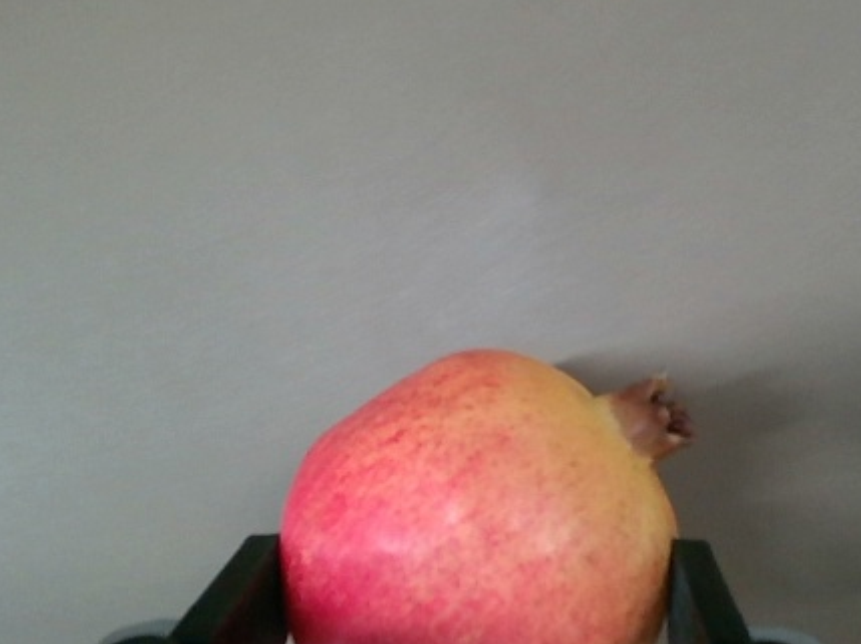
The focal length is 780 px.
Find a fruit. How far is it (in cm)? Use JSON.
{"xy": [478, 528], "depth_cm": 12.4}
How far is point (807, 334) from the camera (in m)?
0.202
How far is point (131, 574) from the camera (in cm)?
23.6
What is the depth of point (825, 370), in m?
0.201
